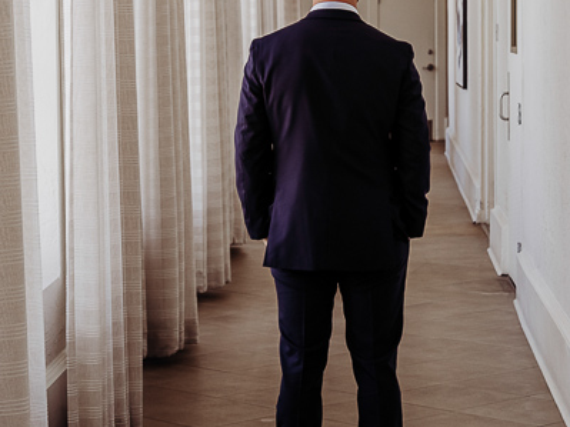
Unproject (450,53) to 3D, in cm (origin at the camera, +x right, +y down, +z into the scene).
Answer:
(222, -214, 1520)

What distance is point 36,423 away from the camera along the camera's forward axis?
10.8ft

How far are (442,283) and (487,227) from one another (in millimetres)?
2423

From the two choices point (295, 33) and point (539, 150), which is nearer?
point (295, 33)

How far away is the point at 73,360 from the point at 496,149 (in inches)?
219

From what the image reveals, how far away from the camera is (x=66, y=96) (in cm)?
471

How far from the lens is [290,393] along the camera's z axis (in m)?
3.77

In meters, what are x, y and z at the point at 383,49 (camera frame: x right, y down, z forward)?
(0.31, -0.52, 3.59)

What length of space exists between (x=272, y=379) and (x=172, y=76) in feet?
5.15

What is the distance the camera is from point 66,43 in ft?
15.4

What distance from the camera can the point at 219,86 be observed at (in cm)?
761

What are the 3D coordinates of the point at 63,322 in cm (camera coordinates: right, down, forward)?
(-91, 44, 483)

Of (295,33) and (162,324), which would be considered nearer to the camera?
(295,33)

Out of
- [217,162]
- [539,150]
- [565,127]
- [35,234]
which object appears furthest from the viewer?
[217,162]

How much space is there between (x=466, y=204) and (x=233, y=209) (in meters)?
3.73

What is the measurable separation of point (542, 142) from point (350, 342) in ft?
8.62

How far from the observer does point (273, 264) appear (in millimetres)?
3637

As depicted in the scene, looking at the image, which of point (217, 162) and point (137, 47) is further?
point (217, 162)

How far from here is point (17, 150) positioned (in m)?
3.10

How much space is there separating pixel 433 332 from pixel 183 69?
2086 mm

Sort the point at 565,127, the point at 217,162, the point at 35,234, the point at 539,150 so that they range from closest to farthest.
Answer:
the point at 35,234, the point at 565,127, the point at 539,150, the point at 217,162

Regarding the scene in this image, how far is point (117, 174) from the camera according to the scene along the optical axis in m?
4.47

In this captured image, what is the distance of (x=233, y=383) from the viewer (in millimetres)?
5540
